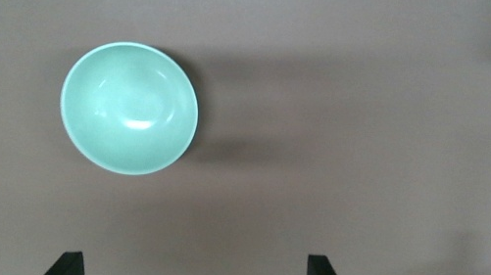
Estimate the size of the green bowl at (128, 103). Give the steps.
True size ≈ 13.5 cm
Edge pixels: (61, 108), (197, 108)
Size in pixels = 197 − 61 = 136 px
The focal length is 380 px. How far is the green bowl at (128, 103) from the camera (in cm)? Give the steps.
Depth = focal length × true size / size in pixels = 380 × 13.5 / 136 = 37.7 cm
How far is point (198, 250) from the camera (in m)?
0.48
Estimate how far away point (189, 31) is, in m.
0.40
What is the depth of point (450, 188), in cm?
45.1
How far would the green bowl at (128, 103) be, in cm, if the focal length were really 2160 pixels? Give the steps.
Depth = focal length × true size / size in pixels = 2160 × 13.5 / 136 = 214.4 cm
